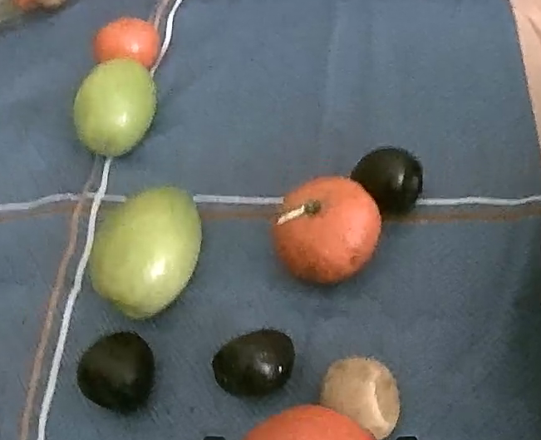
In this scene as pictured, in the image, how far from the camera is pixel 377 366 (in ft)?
0.48

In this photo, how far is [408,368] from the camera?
0.16 m

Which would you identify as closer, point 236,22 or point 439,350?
point 439,350

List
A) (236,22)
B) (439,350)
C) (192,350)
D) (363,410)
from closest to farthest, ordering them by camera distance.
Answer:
(363,410) → (439,350) → (192,350) → (236,22)

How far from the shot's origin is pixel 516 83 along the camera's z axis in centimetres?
21.1

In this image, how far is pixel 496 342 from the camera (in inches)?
6.14

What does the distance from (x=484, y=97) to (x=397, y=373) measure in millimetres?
131

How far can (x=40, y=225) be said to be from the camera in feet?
0.76

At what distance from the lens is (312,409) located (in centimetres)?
11.3

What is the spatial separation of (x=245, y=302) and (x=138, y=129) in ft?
0.33

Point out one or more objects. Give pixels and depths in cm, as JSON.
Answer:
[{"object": "desk", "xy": [390, 41], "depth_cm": 24.2}]

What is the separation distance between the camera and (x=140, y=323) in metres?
0.19

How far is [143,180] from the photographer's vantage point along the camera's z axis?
22.9 cm

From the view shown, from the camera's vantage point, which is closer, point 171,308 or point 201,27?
point 171,308

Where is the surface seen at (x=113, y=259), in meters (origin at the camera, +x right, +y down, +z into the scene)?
(-0.056, 0.013, 0.174)

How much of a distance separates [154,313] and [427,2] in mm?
213

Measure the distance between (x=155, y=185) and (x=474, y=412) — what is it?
16.1 cm

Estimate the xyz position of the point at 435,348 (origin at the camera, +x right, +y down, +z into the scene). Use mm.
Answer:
(55, 42, 160)
